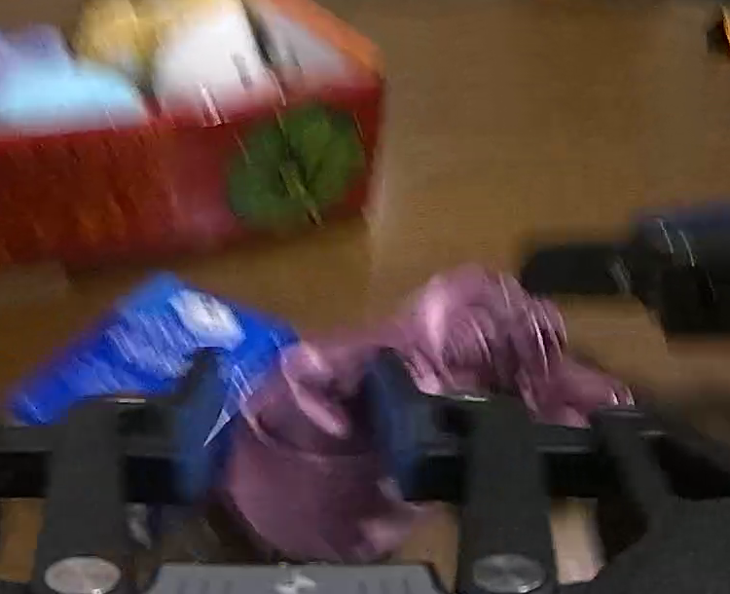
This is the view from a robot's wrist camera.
[request] Range to the spot at (484, 362)? I need it in m.
[reply] 0.188
[request] Looking at this photo, would you say the spot at (25, 374) is nearer to the camera than the spot at (231, 11)?
[reply] yes
[request] I'd like the distance from the camera to the spot at (194, 582). I need it in m.
[reply] 0.063
[request] i need the depth for the spot at (266, 522)
I need it in m.
[reply] 0.152
[request] Which is farther away in this picture, the spot at (160, 218) or the spot at (347, 430)?
[reply] spot at (160, 218)
[request] What is the true 3D distance from the spot at (160, 218) to the spot at (25, 374)? I need it in m.
[reply] 0.079
